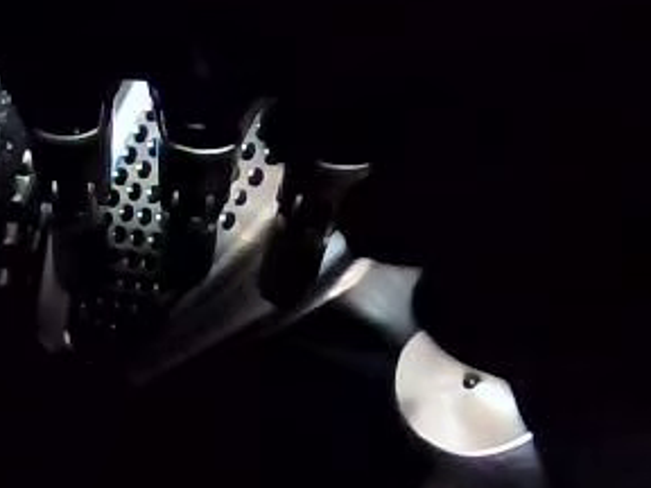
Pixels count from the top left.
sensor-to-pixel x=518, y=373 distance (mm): 73
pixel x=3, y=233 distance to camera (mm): 132
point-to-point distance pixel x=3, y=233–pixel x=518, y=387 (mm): 104
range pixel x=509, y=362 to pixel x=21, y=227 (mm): 104
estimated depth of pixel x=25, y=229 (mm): 135
